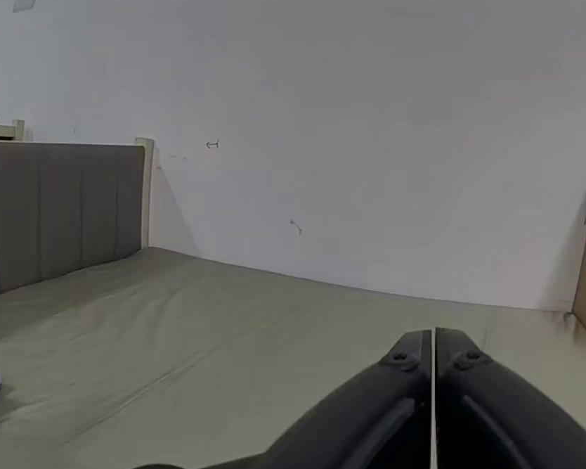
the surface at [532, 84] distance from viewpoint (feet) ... 3.2
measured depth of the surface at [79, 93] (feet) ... 5.2
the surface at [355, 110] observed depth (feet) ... 3.9
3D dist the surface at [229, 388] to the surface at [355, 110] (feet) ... 2.9
